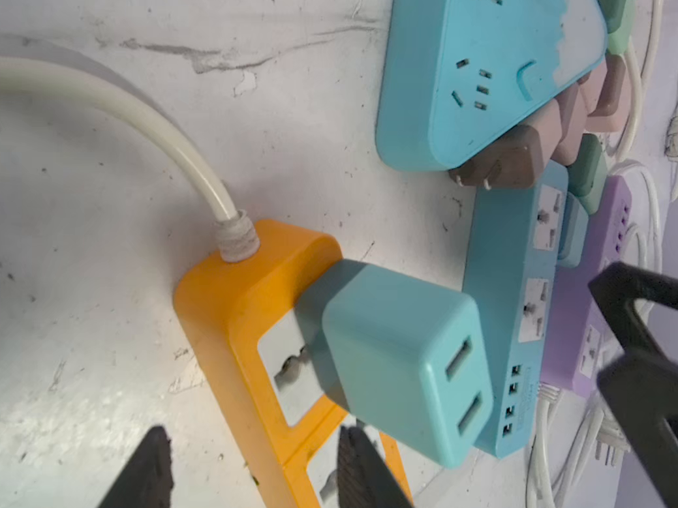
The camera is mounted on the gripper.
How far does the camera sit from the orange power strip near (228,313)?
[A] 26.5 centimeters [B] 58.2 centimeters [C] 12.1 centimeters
C
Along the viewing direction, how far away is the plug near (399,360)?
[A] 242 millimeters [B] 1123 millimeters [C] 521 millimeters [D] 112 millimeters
D
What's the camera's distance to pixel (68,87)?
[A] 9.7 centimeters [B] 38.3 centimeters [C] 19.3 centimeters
A
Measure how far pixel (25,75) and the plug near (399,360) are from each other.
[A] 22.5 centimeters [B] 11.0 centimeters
B
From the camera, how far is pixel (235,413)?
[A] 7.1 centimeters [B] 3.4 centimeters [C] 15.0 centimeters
C
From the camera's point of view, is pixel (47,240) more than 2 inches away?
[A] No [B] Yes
B
